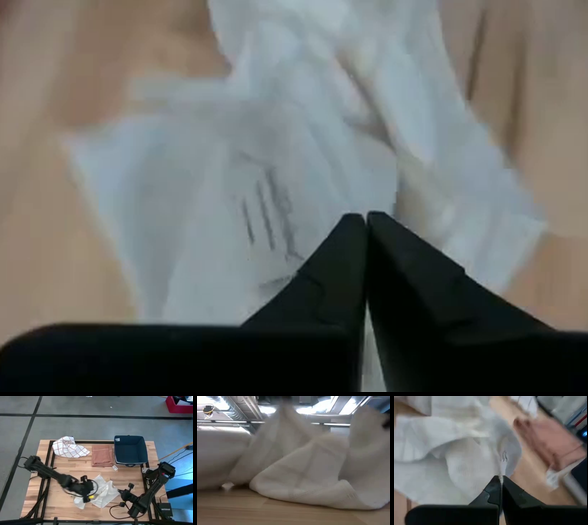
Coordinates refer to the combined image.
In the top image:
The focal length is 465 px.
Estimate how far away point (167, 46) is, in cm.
31.7
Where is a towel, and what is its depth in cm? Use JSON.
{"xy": [326, 203], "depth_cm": 28.2}
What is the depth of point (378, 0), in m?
0.338
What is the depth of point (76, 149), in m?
0.288
